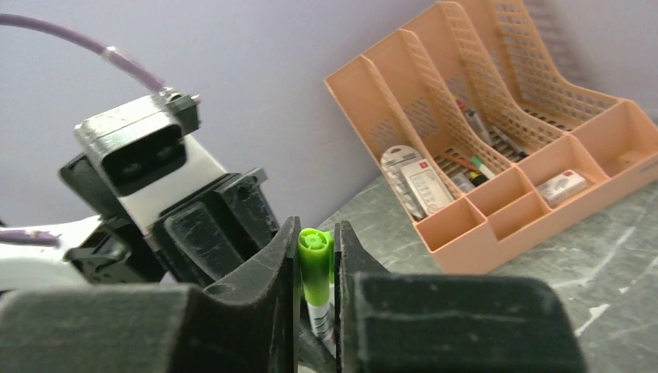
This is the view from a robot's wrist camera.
the green cap at pixel [313, 242] depth (inches): 4.7
